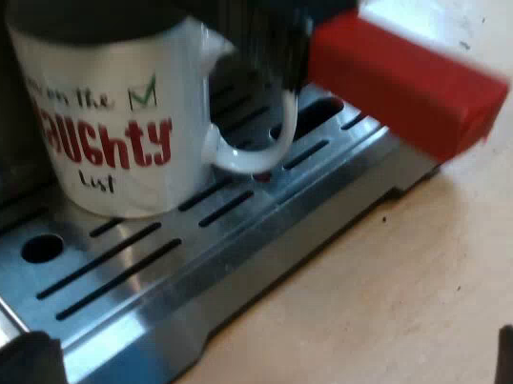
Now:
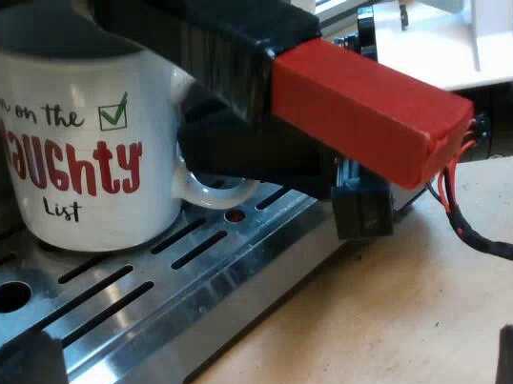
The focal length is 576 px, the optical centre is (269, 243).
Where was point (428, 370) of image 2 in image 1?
[447, 333]
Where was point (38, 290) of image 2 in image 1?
[70, 242]
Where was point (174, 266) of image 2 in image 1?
[201, 224]
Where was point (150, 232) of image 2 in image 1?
[178, 189]
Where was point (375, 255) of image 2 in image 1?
[400, 217]
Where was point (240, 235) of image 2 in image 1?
[267, 195]
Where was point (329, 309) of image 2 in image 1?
[352, 269]
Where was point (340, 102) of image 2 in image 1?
[378, 76]
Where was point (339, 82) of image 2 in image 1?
[378, 54]
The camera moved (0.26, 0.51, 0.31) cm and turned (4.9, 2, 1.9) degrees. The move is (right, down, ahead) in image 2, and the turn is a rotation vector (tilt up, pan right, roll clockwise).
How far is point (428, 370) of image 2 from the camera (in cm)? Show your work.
Match in image 1: (447, 333)
Lens distortion: small
With the camera's turn undone = (447, 333) rotated by (-4.9, -2, -1.9) degrees = (432, 377)
Disparity in y = 377 - 370 = 7 px, too small to triangulate
Estimated depth ≈ 31.0 cm
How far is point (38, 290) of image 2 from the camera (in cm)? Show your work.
Match in image 1: (70, 242)
Lens distortion: small
With the camera's turn undone = (70, 242) rotated by (-4.9, -2, -1.9) degrees = (47, 299)
Disparity in x = 47 - 38 = 9 px, too small to triangulate
Estimated depth ≈ 26.7 cm
